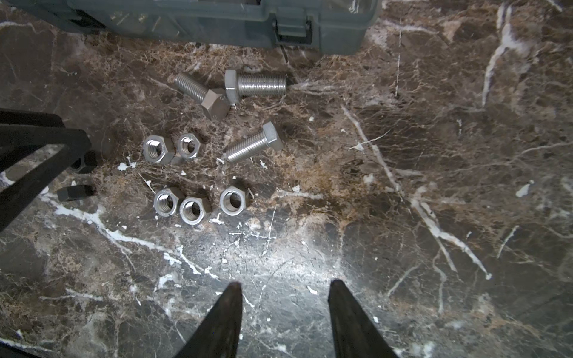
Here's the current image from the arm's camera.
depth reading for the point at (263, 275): 0.19 m
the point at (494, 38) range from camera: 0.15 m
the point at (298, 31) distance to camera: 0.14 m
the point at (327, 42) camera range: 0.15 m
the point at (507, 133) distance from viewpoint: 0.15 m
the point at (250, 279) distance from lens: 0.19 m
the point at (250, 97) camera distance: 0.18 m
